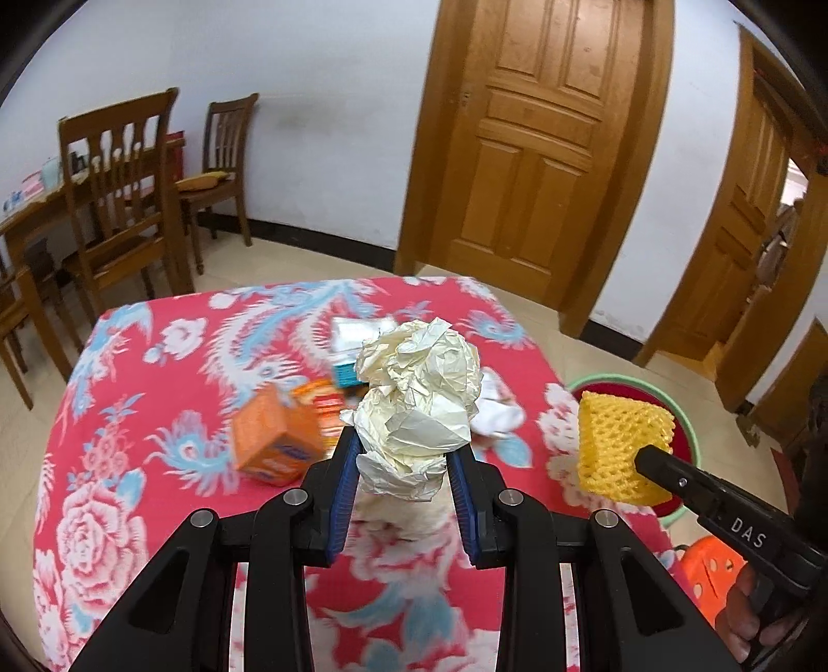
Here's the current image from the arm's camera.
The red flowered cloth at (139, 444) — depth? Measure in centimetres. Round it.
Around 20 centimetres.
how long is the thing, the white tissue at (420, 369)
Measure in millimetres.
It measures roughly 62 millimetres.
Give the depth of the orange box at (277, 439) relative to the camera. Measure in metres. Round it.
Its depth is about 0.17 metres.
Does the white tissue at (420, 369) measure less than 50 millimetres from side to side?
yes
